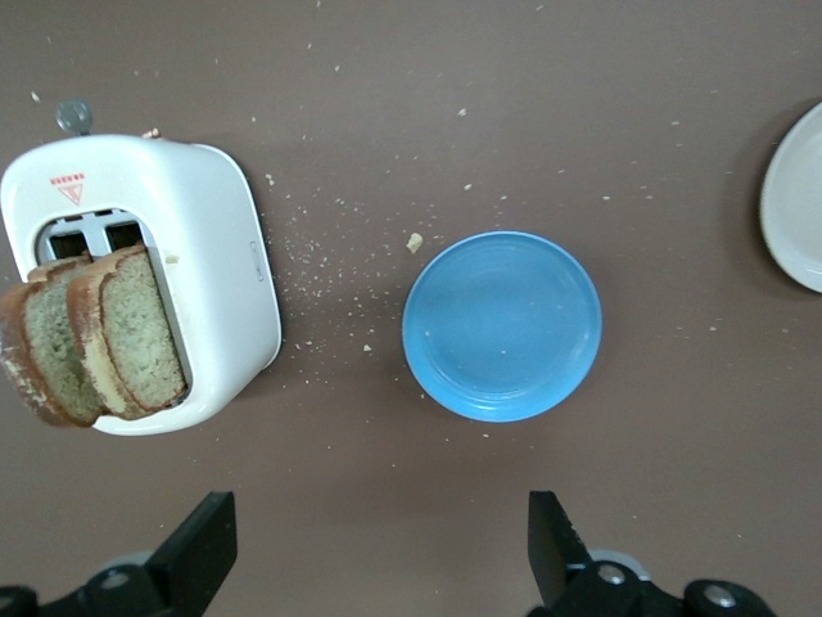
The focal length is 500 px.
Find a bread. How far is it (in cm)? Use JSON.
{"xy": [41, 363], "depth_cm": 30.0}
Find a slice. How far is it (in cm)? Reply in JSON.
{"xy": [118, 320], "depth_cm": 30.8}
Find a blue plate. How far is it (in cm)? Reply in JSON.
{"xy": [504, 315], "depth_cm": 51.2}
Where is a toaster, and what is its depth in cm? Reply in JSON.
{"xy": [95, 193], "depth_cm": 33.5}
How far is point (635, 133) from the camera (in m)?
0.472
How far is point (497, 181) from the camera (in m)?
0.486
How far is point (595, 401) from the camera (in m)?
0.539
